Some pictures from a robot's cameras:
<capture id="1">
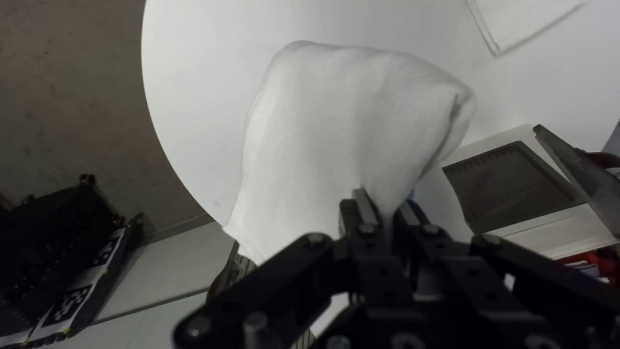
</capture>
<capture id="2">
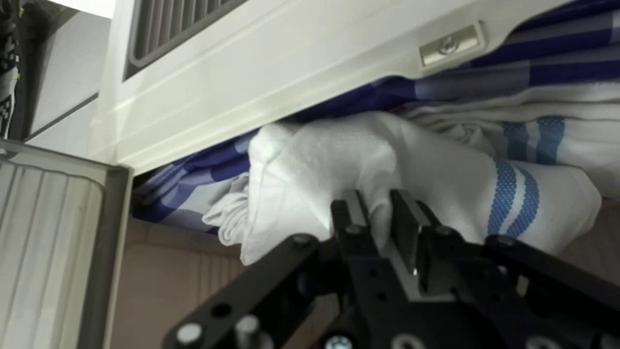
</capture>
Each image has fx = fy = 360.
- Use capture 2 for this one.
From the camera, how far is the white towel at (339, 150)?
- ~6.4 inches
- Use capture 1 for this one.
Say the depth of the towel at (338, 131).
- ~7.1 inches
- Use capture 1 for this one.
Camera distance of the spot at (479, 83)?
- ~26.1 inches
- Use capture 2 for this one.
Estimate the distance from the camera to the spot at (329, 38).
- ~5.7 inches
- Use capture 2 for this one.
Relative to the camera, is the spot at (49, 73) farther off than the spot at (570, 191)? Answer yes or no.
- Yes
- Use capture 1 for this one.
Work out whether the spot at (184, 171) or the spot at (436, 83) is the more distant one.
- The spot at (184, 171)
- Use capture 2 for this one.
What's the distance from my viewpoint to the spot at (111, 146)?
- ~9.0 inches
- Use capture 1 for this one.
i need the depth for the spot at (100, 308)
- ~60.1 inches
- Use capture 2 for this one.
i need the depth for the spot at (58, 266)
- ~7.5 inches
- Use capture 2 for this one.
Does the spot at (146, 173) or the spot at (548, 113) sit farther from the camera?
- The spot at (146, 173)
